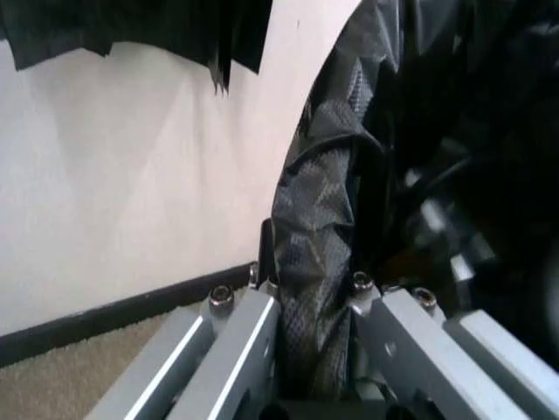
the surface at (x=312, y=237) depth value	0.095 metres
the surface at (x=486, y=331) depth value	0.072 metres
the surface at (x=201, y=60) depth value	0.374 metres
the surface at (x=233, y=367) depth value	0.067 metres
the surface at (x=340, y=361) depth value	0.088 metres
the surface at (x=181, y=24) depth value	0.327 metres
